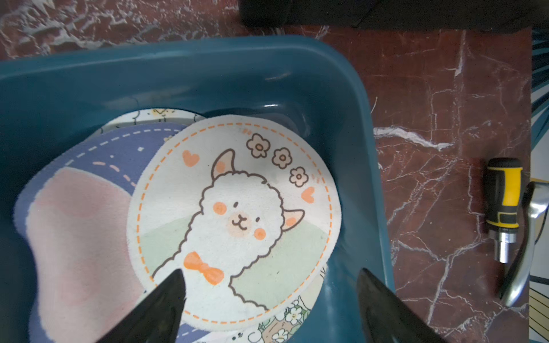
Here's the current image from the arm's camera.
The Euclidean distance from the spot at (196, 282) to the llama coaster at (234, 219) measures 5.6 cm.
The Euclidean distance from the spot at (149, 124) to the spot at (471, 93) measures 35.8 cm.
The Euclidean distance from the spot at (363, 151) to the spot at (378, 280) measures 8.1 cm.
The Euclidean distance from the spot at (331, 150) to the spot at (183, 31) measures 17.1 cm.
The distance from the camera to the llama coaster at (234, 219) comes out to 16.3 cm.
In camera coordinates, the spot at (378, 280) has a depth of 8.2 cm.
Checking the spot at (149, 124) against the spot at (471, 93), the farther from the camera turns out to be the spot at (471, 93).
